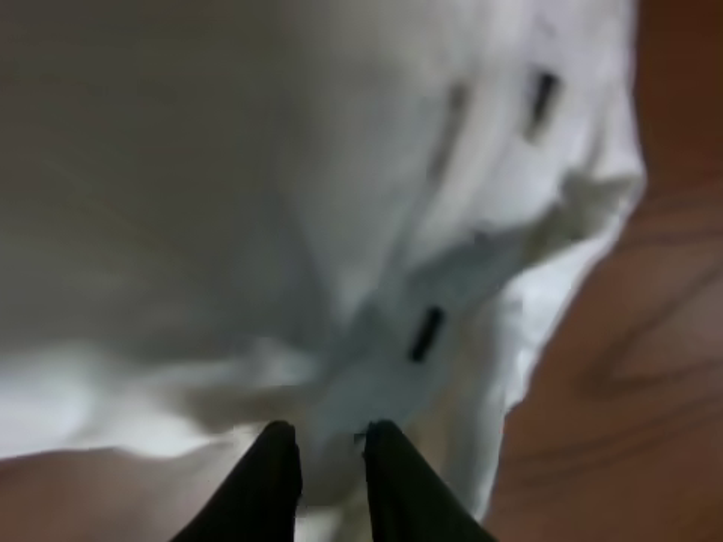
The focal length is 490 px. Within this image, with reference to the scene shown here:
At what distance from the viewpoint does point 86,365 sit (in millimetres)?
141

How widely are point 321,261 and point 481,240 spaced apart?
5.8 cm

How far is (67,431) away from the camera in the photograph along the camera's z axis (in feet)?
0.47

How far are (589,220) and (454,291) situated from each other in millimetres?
61

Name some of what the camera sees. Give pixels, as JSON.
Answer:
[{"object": "white cloth", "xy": [226, 197]}]

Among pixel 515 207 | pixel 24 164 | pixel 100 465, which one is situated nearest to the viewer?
pixel 24 164

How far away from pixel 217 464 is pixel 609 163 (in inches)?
6.98

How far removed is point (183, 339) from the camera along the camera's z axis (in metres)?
0.15

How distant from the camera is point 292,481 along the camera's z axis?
6.8 cm

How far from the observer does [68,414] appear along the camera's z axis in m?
0.14

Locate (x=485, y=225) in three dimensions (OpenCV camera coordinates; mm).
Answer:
(43, -16, 175)

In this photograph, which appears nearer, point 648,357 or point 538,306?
point 538,306

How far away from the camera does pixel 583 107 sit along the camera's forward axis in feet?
0.57

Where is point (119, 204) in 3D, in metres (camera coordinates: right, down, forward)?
(-0.068, -0.019, 0.134)

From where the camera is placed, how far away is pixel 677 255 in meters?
0.21

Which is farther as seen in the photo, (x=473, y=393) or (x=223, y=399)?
(x=473, y=393)

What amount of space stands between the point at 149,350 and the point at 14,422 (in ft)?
0.14

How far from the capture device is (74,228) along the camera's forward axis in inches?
5.19
